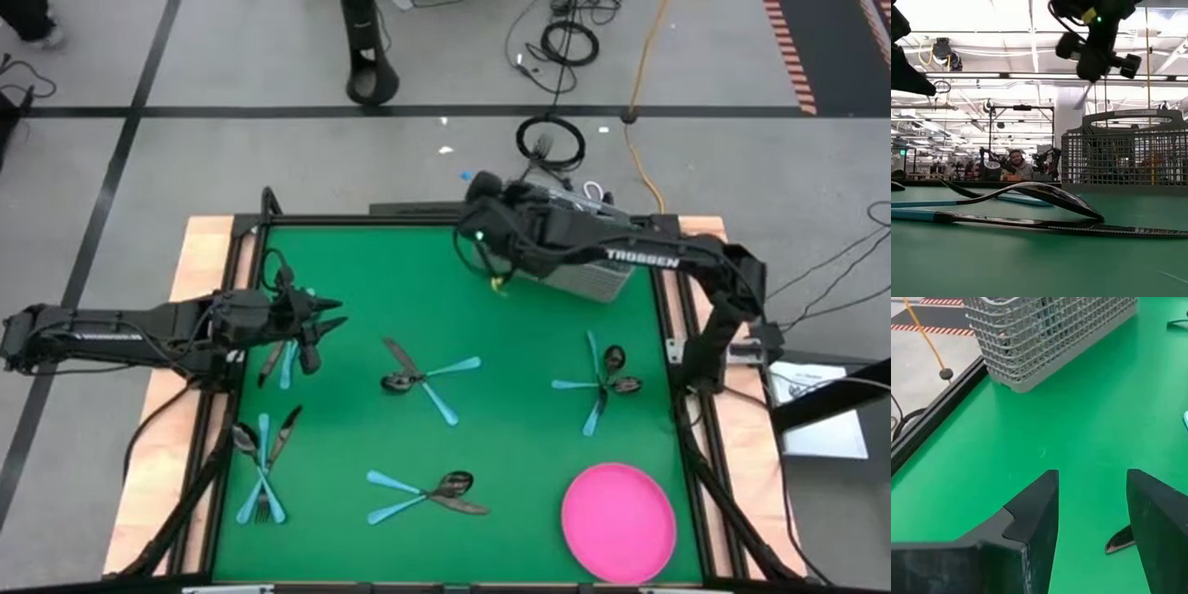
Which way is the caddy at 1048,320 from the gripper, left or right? left
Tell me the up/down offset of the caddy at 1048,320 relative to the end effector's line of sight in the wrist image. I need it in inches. 2.4 up
